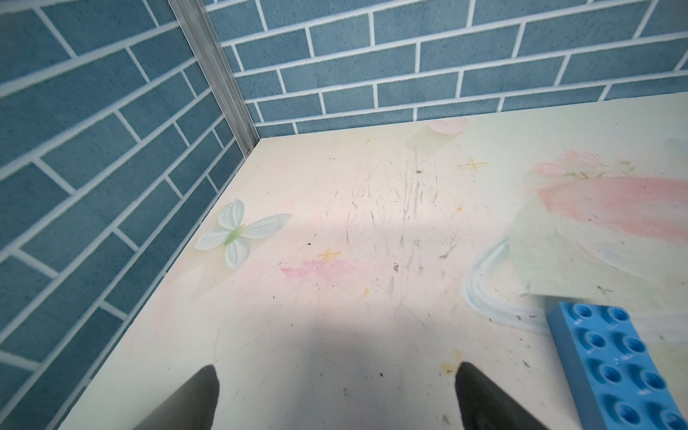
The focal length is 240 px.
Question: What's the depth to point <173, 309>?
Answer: 234 millimetres

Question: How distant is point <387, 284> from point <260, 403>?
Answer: 123 millimetres

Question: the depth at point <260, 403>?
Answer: 166 millimetres

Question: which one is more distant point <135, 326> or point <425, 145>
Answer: point <425, 145>

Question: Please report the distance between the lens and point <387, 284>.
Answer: 205 millimetres

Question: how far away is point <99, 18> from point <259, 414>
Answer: 394 millimetres

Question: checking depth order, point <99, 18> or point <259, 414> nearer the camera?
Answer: point <259, 414>

